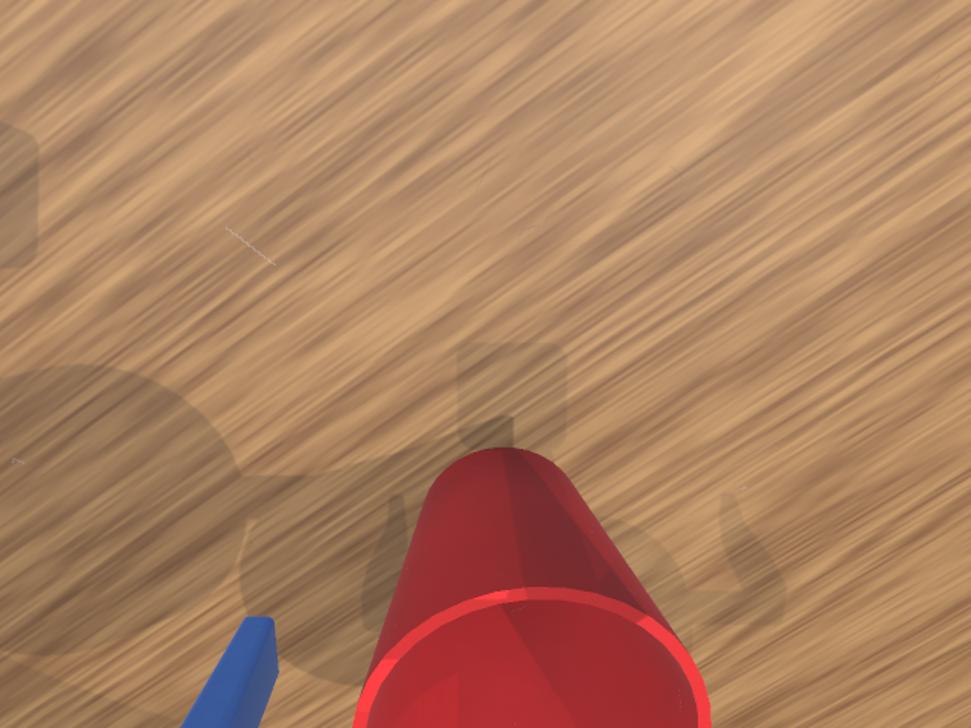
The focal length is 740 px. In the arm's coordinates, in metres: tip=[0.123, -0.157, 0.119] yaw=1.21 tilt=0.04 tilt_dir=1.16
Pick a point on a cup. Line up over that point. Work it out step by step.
Cup: pixel (530, 646)
Spot straight below the gripper: (527, 362)
Offset right in the image ≈ -0.001 m
Offset up in the image ≈ -0.087 m
Image right, in the arm's axes = (cos(yaw), sin(yaw)) = (cos(1.21), sin(1.21)) = (0.353, 0.936)
Image up, in the arm's axes = (-sin(yaw), cos(yaw)) = (-0.936, 0.353)
Move = offset right * image right + offset up * image up = -0.001 * (0.353, 0.936) + (-0.087) * (-0.936, 0.353) = (0.081, -0.032) m
Target = tip + move = (0.123, -0.157) + (0.081, -0.032) = (0.204, -0.189) m
Distance to move = sqrt(0.081^2 + (-0.032)^2) = 0.087 m
Lined up before the move (within 0.02 m)? 0.087 >= 0.02, so no
